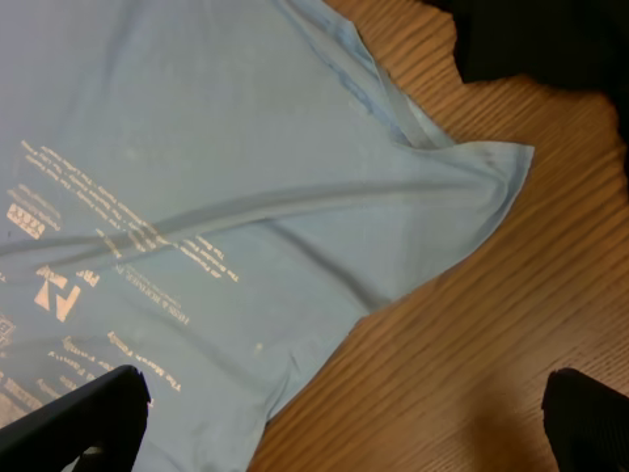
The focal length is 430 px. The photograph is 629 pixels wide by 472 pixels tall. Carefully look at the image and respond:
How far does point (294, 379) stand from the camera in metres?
0.37

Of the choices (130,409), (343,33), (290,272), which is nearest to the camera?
(130,409)

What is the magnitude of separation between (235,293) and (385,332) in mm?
133

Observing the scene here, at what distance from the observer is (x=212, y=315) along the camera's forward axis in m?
0.38

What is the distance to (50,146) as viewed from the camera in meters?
0.41

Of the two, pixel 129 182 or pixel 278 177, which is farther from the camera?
pixel 129 182

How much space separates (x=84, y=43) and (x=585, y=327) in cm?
47.3

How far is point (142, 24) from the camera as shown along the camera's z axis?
14.46 inches

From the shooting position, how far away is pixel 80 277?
41.4 centimetres

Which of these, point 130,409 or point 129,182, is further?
point 129,182

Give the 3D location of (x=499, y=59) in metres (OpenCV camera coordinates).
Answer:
(0.125, -0.119, 0.276)

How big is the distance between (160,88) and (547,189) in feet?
1.05

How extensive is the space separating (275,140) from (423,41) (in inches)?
5.37

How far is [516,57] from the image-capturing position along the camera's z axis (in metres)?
0.27

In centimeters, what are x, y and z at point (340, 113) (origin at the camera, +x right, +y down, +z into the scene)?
(2.0, -9.6, 33.1)

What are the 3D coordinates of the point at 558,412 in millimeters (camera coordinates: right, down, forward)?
(52, 38, 87)

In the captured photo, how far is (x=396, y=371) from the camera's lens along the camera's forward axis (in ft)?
1.13

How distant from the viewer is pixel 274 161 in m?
0.35

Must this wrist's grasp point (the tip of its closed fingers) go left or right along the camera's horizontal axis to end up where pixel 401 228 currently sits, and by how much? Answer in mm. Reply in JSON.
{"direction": "right", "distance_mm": 62}

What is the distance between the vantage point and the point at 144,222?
1.276 feet

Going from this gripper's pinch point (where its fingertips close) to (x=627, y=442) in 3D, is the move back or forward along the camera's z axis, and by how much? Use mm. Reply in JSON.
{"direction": "back", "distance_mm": 29}

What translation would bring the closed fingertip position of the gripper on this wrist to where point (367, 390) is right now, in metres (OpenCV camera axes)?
(0.038, 0.094, 0.257)

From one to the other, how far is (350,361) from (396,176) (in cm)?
15.6

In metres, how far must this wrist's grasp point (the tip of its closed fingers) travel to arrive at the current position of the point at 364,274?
0.25

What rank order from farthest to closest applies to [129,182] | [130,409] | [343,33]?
[129,182] → [343,33] → [130,409]

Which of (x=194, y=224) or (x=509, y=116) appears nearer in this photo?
(x=509, y=116)
